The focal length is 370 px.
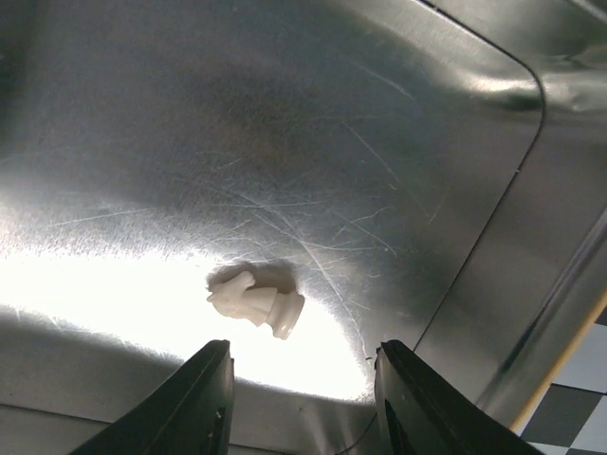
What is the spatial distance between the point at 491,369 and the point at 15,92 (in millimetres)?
165

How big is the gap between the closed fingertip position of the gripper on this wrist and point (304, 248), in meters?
0.05

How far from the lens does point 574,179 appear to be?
0.11 m

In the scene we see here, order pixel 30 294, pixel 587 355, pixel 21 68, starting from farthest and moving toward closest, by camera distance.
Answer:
pixel 587 355, pixel 30 294, pixel 21 68

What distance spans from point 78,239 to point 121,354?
0.05 metres

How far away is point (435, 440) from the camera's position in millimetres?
60

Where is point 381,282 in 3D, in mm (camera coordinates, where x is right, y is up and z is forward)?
(31, -21, 144)

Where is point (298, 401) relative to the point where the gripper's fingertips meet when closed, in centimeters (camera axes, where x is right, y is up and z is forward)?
(-0.2, -3.8, 6.1)

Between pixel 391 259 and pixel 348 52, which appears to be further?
pixel 391 259

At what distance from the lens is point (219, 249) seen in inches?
5.09

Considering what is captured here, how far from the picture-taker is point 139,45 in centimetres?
10.6

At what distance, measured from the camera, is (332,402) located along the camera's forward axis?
159mm

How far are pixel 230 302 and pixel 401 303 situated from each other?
67 millimetres

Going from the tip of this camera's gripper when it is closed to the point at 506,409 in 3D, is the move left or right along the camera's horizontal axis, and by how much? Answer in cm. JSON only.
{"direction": "right", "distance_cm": 5.9}

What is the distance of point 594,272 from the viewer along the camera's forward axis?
9.7 centimetres

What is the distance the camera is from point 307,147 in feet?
0.40

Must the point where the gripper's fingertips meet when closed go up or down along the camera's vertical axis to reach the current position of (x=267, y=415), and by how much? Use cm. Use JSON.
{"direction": "down", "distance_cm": 4.4}

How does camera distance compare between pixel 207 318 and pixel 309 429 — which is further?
pixel 309 429

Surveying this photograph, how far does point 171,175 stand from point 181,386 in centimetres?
7.1

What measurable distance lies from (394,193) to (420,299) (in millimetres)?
46

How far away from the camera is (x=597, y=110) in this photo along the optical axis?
0.348 feet

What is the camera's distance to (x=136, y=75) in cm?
10.9

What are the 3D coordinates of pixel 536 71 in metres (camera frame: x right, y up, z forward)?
(0.078, 0.052, 0.121)

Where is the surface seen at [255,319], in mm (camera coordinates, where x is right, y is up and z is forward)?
(-16, -33, 135)

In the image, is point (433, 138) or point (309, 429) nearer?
point (433, 138)

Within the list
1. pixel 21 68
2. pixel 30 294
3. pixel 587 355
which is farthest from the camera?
pixel 587 355

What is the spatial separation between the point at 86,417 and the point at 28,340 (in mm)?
38
